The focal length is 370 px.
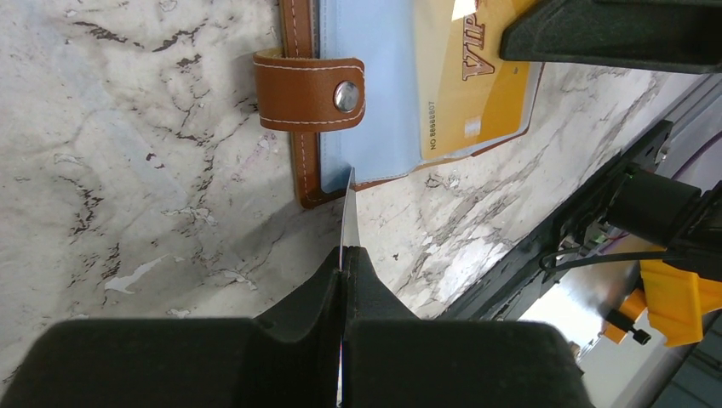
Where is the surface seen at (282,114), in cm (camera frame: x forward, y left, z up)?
(11.3, 2.5, 2.9)

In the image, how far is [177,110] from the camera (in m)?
0.111

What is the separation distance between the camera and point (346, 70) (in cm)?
11.2

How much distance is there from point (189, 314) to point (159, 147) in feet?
0.228

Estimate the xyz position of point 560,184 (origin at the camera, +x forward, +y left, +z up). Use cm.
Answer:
(30.5, -16.3, 2.1)

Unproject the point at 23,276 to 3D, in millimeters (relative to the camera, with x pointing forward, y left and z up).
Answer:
(106, 99, -20)

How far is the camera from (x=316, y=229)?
0.166m

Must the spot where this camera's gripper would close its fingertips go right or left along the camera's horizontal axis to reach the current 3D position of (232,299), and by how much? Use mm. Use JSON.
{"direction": "left", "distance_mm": 49}

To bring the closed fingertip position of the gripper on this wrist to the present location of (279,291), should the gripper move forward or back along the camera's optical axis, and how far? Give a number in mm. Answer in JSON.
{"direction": "forward", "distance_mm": 21}

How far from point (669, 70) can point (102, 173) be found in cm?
20.5

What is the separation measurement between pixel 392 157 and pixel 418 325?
0.135 m

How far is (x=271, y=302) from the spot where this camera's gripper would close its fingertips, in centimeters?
4.8

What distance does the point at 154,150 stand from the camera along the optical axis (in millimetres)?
112

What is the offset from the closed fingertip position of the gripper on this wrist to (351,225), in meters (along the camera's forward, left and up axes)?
(0.011, -0.001, 0.011)

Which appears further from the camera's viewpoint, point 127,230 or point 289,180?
point 289,180

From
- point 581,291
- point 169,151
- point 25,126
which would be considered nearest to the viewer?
point 25,126

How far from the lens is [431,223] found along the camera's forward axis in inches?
8.58

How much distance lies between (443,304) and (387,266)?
0.286ft

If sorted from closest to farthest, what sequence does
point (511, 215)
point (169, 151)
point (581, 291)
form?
point (169, 151) → point (511, 215) → point (581, 291)

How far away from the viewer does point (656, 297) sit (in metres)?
0.639

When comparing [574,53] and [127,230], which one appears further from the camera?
[574,53]

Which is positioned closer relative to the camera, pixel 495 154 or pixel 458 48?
pixel 458 48

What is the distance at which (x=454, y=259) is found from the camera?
0.253m

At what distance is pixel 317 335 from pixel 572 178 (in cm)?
31.9

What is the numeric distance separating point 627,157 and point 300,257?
0.359 meters

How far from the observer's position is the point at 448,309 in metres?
0.284

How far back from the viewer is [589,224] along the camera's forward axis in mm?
352
